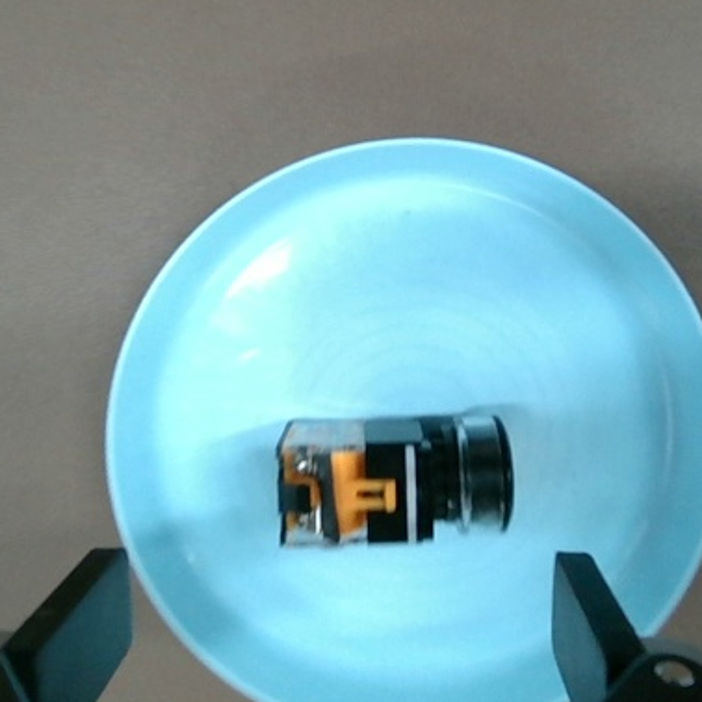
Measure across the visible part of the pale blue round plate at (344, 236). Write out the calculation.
Real span ≈ 18.5 cm
Opposite edges: (175, 634), (653, 244)
Apparent span = √((653 − 175)² + (634 − 244)²) = 617 px
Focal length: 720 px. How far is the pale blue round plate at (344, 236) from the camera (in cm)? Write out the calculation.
Distance = focal length × real span ÷ apparent span = 720 × 18.5 ÷ 617 = 21.6 cm
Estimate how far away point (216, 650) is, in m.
0.222
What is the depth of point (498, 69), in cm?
22.3
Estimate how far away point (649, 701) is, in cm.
9.9
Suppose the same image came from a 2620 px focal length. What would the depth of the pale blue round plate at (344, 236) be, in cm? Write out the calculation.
Distance = focal length × real span ÷ apparent span = 2620 × 18.5 ÷ 617 = 78.6 cm
